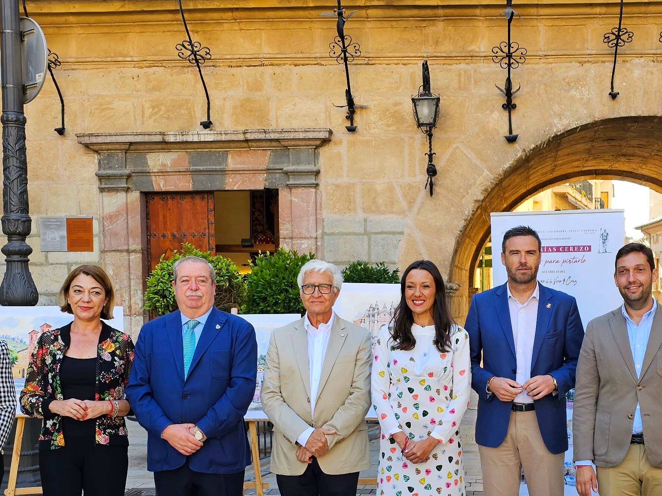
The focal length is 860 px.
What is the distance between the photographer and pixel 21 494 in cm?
646

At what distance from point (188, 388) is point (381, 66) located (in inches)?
340

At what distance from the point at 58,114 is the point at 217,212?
5.33 m

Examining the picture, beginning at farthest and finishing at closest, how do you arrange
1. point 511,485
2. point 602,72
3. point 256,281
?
point 602,72
point 256,281
point 511,485

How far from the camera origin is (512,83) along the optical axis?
38.5 feet

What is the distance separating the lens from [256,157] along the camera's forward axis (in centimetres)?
1241

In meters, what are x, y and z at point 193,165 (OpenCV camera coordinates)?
(-1.84, -1.11, 12.54)

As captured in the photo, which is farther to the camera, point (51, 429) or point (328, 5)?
point (328, 5)

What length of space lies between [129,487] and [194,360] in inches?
162

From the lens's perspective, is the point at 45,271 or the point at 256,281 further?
the point at 45,271

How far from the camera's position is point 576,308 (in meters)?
4.14

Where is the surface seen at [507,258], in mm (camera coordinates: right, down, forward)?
(873, 52, 4186)

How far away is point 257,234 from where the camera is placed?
1692 centimetres

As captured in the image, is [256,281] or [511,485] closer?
[511,485]

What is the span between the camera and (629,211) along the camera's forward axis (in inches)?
1921

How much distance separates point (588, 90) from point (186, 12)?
5561 mm

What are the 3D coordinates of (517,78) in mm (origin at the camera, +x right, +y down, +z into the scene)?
(2548, -2289, 11761)

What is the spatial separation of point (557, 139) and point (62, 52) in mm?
6970

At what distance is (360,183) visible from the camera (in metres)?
12.1

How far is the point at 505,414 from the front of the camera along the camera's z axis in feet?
13.2

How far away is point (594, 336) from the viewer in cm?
383

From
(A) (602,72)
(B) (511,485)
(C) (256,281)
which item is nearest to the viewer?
(B) (511,485)

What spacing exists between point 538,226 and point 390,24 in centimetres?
698
